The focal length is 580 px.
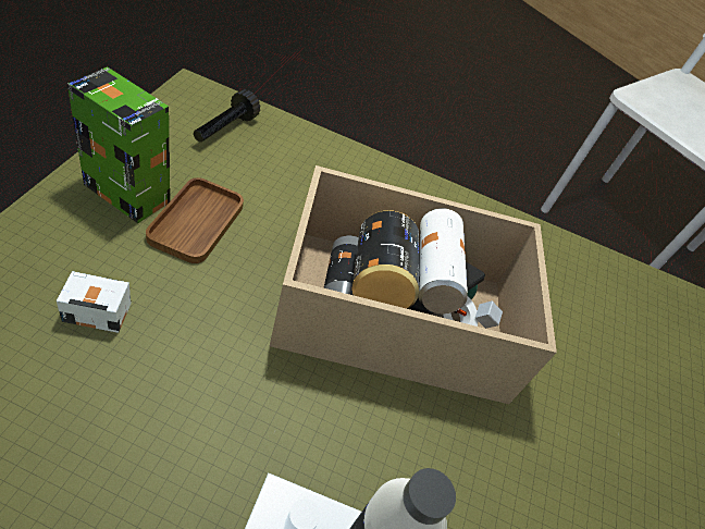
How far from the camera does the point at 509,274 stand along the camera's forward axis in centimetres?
79.4

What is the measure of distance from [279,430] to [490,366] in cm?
24.5

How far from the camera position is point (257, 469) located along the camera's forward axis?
1.929ft

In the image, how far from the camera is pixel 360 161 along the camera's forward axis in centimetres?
95.0

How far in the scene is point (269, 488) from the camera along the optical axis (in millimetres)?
493

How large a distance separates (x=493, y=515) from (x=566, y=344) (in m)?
0.277

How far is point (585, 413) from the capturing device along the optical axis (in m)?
0.727

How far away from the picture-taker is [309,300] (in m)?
0.611

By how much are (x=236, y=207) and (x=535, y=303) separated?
414 mm

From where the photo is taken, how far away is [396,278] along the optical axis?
622 millimetres

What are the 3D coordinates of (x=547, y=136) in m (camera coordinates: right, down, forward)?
(0.773, -0.507, 2.306)

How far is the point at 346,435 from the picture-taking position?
2.081 feet

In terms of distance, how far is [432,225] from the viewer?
2.270ft

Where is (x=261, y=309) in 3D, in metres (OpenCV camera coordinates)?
(-0.113, 0.056, 0.716)

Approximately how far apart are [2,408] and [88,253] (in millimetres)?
214

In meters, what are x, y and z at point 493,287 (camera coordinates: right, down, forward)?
(0.201, 0.033, 0.827)

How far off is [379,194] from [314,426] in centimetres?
29.8
